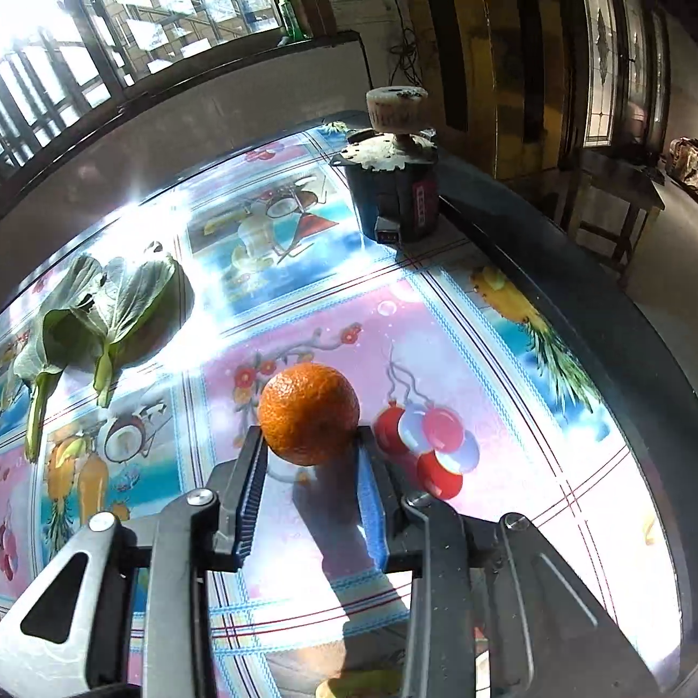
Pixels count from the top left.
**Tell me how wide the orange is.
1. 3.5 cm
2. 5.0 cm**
1

